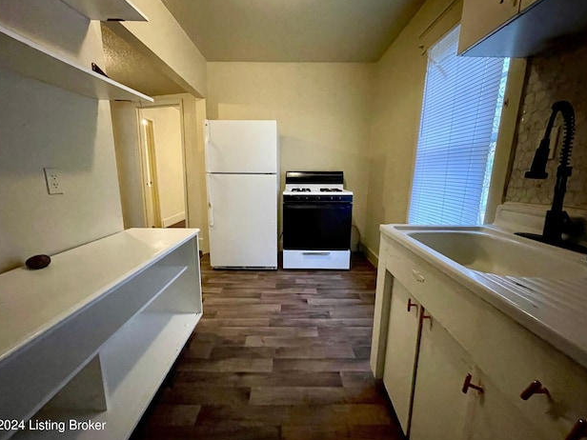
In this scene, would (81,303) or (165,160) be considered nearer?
(81,303)

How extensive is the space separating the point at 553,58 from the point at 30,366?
2056 millimetres

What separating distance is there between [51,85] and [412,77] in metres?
2.64

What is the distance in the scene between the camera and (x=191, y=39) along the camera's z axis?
8.18ft

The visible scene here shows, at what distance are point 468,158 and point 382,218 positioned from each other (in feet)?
4.48

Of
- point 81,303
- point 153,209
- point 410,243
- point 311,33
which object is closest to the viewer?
point 81,303

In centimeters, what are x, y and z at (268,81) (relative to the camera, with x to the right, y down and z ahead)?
(-35, -188, 308)

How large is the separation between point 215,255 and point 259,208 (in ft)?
2.66

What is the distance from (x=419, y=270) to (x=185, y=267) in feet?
4.61

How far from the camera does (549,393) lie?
1.34 feet

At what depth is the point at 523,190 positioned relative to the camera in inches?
43.4

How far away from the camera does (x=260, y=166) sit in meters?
2.65

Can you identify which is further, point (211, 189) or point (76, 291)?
point (211, 189)

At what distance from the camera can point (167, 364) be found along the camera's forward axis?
1257mm

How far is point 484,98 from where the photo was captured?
4.48ft

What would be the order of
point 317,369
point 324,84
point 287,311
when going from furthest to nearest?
point 324,84
point 287,311
point 317,369

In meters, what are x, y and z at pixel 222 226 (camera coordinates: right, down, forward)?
(-0.87, 0.07, 2.77)

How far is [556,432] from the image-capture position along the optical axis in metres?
0.40

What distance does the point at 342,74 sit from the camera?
307cm

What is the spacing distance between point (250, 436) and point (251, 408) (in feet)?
0.44

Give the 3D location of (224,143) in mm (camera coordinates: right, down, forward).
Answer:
(-794, -877, 2599)

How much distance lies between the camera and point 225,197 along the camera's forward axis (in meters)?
2.71

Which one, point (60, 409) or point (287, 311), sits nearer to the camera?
point (60, 409)
